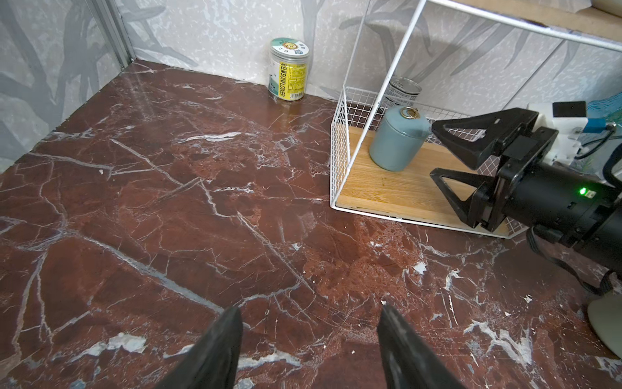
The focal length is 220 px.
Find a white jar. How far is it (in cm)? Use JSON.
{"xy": [290, 54], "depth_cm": 41.2}
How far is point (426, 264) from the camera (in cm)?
30.6
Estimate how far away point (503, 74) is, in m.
0.503
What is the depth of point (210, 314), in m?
0.225
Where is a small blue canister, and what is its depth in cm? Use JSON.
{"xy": [402, 133], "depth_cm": 32.5}
